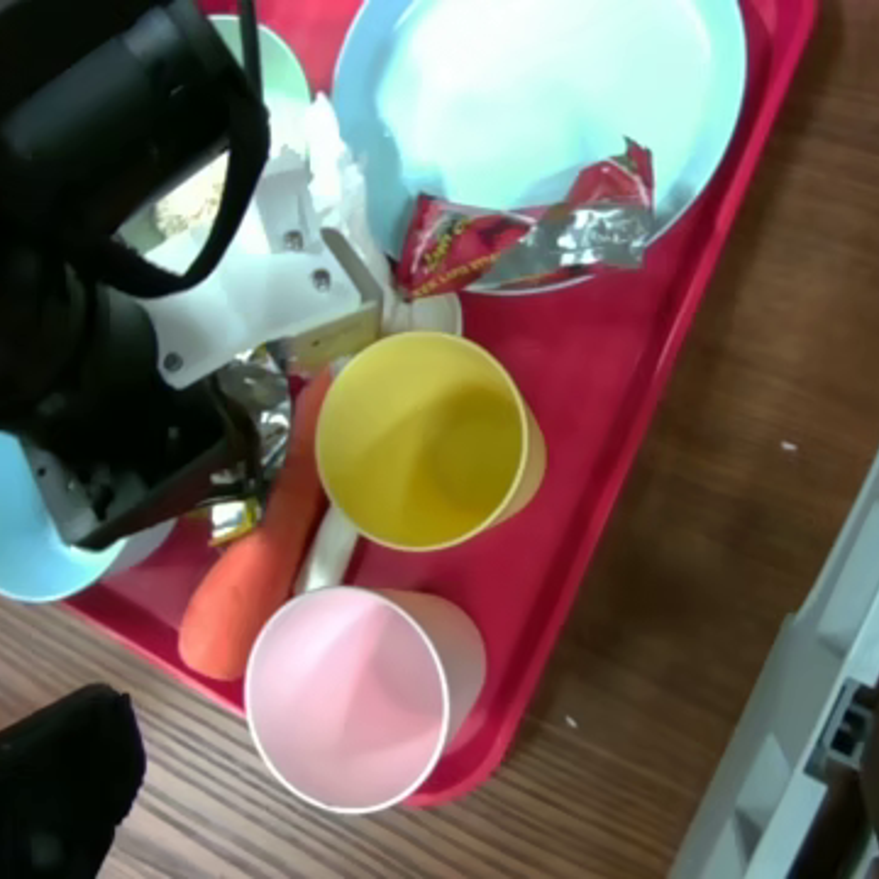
**Would the horizontal pixel coordinate of the centre be larger than that of the light blue bowl at <30, 570>?**
Yes

**Suppose a robot drags the red tray at <584, 340> a little to the left. Relative to the image, is that toward the centre or away from the centre?**
Toward the centre

**To push the light blue bowl at <30, 570> off the nearer of the photo's left and right edges, which side of it do I poke, right or left?**
Right

